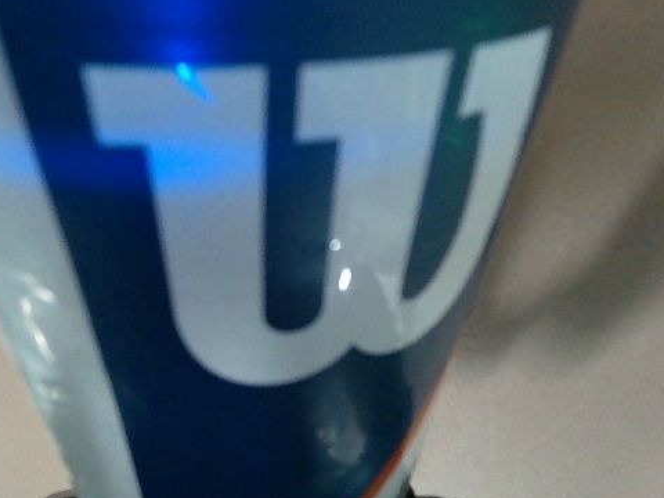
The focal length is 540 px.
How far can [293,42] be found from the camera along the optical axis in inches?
2.42

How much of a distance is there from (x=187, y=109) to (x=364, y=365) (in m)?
0.047

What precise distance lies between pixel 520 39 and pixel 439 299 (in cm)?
4.9

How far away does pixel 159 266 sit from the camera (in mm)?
65

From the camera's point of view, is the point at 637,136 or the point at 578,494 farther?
the point at 578,494

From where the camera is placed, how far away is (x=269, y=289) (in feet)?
0.230

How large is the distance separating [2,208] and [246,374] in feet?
0.124

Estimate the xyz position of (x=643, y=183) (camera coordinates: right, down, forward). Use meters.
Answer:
(0.062, -0.013, 0.112)

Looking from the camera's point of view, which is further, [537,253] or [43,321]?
[537,253]

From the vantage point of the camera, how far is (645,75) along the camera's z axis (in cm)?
10.0

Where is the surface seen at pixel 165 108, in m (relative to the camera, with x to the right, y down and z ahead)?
(-0.019, -0.016, 0.061)

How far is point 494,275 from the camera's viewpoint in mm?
130

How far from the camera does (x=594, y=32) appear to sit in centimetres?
9.7

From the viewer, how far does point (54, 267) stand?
0.215 feet

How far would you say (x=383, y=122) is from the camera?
2.76 inches

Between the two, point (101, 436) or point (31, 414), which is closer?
point (101, 436)

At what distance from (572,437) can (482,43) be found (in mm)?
128

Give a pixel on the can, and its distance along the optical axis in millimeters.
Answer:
[264, 219], 67 millimeters
